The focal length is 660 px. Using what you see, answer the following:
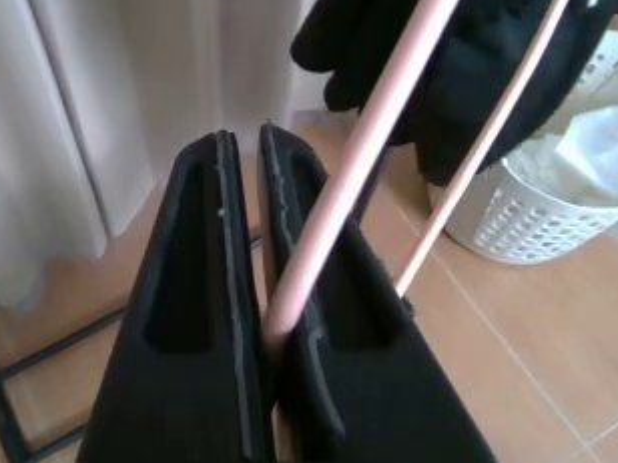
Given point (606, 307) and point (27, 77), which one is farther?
point (606, 307)

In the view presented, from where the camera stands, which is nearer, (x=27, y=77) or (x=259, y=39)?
(x=27, y=77)

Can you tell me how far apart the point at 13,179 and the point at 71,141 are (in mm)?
181

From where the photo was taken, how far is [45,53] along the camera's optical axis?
2.714ft

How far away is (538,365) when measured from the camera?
1.33 m

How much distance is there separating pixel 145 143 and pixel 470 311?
0.72 metres

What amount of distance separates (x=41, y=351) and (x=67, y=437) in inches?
7.02

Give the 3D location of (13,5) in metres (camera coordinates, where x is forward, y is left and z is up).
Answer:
(0.728, 0.356, 0.275)

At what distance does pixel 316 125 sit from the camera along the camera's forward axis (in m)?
1.48

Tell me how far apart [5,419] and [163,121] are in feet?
2.02

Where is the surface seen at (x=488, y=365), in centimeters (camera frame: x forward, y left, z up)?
(132.2, -32.7, -24.9)

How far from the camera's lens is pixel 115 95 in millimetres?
1043

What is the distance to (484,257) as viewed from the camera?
1439mm

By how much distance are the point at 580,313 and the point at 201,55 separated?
898 mm

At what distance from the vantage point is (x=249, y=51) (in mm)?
1204

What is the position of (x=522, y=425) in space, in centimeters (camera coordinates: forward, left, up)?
(127.3, -37.1, -34.4)

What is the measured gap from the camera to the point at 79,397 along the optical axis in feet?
3.93

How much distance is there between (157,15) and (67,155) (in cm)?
26.6

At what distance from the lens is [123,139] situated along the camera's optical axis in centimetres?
114.6

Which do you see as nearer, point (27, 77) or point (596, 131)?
point (27, 77)

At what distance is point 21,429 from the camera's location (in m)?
1.15
